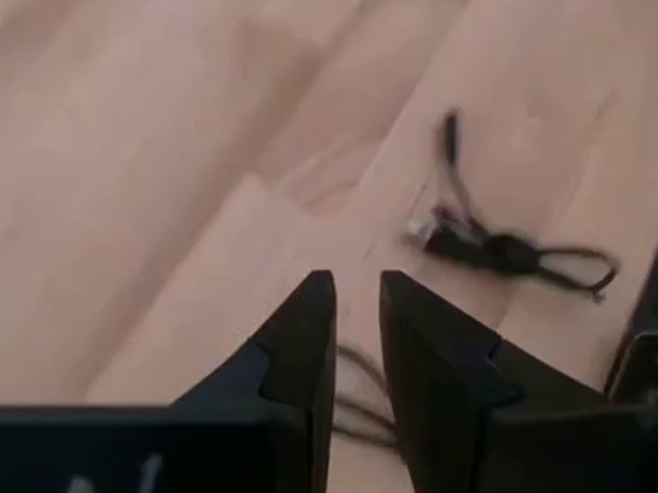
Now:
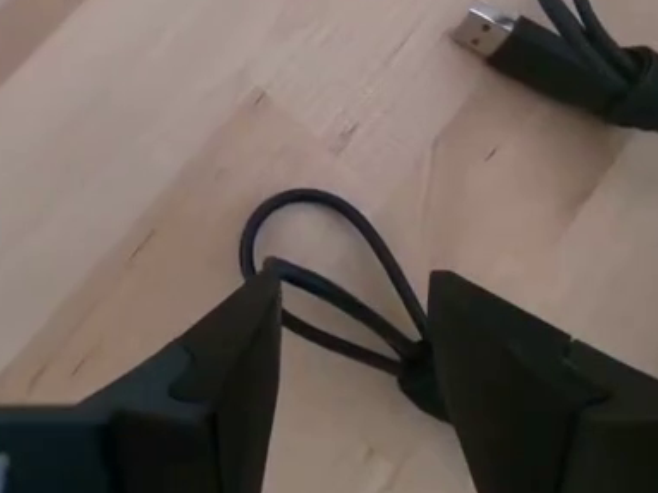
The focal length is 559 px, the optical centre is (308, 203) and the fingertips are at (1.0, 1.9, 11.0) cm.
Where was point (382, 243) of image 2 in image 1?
[376, 372]
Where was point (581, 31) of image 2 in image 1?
[472, 226]
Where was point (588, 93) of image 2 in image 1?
[483, 263]
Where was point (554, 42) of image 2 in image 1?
[461, 230]
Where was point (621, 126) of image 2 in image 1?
[512, 275]
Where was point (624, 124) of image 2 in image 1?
[514, 272]
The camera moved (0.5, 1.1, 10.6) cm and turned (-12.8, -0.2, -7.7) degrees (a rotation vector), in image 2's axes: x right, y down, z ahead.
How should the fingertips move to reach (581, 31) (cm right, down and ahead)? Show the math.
Match in image 1: (472, 226)
Lens distortion: small
Without the rotation = (472, 226) rotated by (12.8, 0.2, 7.7) degrees = (480, 123)
Parallax in x = 480 - 581 = -101 px
Pixels from centre = 480 - 308 = 172 px
Depth = (focal length * move right - pixels from centre * move ahead) / parallax = (559 * 0.5 - 172 * 10.6) / (-101) = (279.5 - 1823.2) / (-101) = -1543.7 / (-101) = 15.3 cm
Right of the camera = (x - centre x) * depth / focal length = (581 - 308) * 15.3 / 559 = 7.5 cm
Down from the camera = (y - centre y) * depth / focal length = (31 - 203) * 15.3 / 559 = -4.7 cm
Offset = (right, down, depth) - fingertips = (7.5, -4.7, 15.3) - (1.0, 1.9, 11.0) = (6.5, -6.6, 4.3) cm
Is that point where the fingertips would close? no
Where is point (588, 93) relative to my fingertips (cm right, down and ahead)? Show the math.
Match in image 1: (483, 263)
Lens distortion: small
Without the rotation = (483, 263) rotated by (12.8, 0.2, 7.7) degrees = (483, 161)
Parallax in x = 483 - 588 = -105 px
Pixels from centre = 483 - 308 = 175 px
Depth = (focal length * move right - pixels from centre * move ahead) / parallax = (559 * 0.5 - 175 * 10.6) / (-105) = (279.5 - 1855) / (-105) = -1575.5 / (-105) = 15.0 cm
Right of the camera = (x - centre x) * depth / focal length = (588 - 308) * 15.0 / 559 = 7.5 cm
Down from the camera = (y - centre y) * depth / focal length = (93 - 203) * 15.0 / 559 = -3.0 cm
Offset = (right, down, depth) - fingertips = (7.5, -3.0, 15.0) - (1.0, 1.9, 11.0) = (6.5, -4.9, 4.0) cm
Is that point where the fingertips would close? no
